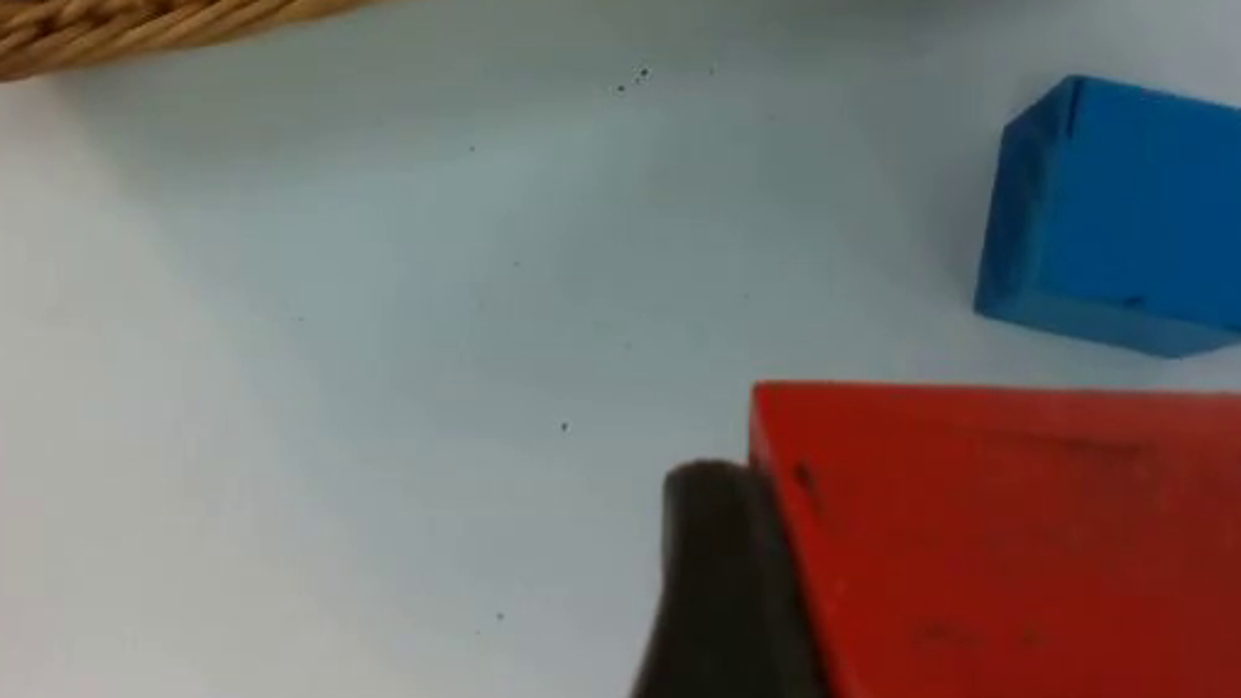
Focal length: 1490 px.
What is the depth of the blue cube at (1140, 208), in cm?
35.1
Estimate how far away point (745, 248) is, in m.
0.37
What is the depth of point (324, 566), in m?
0.35
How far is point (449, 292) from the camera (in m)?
0.37
